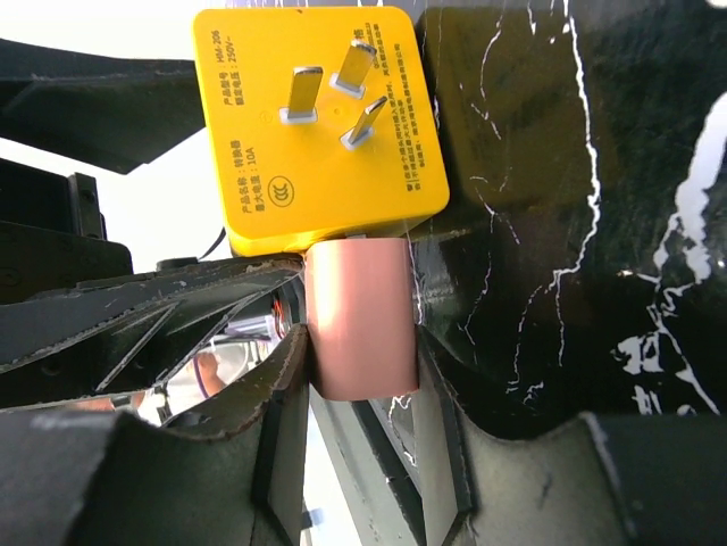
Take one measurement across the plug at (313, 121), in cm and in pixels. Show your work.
Actual span ~ 5.9 cm
Edges: (210, 138), (429, 102)
Apparent span = sqrt((429 - 210)**2 + (138 - 102)**2) = 222 px
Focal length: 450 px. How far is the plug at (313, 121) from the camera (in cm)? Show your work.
Distance from the camera = focal length * actual span / apparent span = 450 * 5.9 / 222 = 12.0 cm
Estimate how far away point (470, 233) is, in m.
0.12
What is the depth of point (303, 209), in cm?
11.1
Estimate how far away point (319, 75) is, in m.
0.10
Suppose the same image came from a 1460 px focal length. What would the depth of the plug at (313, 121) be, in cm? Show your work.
Distance from the camera = focal length * actual span / apparent span = 1460 * 5.9 / 222 = 38.8 cm
